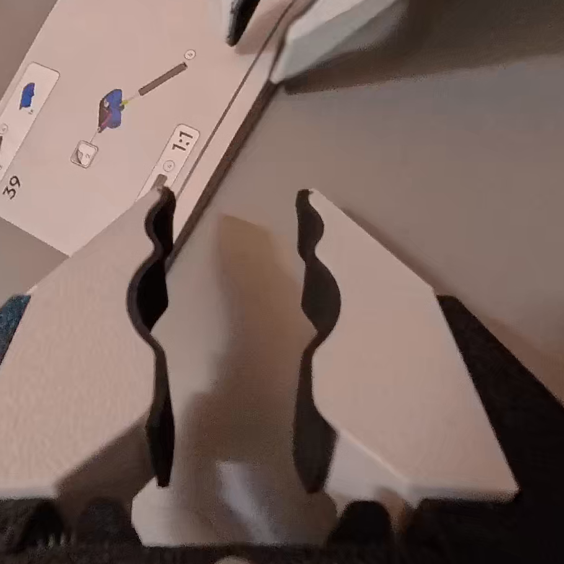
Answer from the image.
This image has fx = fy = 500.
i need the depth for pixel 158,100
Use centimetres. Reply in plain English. In camera coordinates, pixel 158,100 has a depth of 18.8 centimetres.
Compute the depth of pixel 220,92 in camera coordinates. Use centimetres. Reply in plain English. The image puts pixel 220,92 at a depth of 18.6 centimetres.
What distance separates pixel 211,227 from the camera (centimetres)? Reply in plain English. Pixel 211,227 lies at roughly 17.6 centimetres from the camera.
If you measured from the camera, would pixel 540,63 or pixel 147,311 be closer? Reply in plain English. Comparing how far pixel 540,63 and pixel 147,311 are from the camera, the nearer is pixel 147,311.
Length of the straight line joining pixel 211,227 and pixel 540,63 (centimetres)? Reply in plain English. The straight-line distance between pixel 211,227 and pixel 540,63 is 12.7 centimetres.
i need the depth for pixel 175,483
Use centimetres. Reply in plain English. The camera's distance to pixel 175,483 comes out to 15.5 centimetres.
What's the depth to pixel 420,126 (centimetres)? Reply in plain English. The distance from the camera to pixel 420,126 is 17.6 centimetres.
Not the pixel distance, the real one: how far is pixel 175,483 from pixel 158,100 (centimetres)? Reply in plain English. From pixel 175,483 to pixel 158,100 it is 13.8 centimetres.
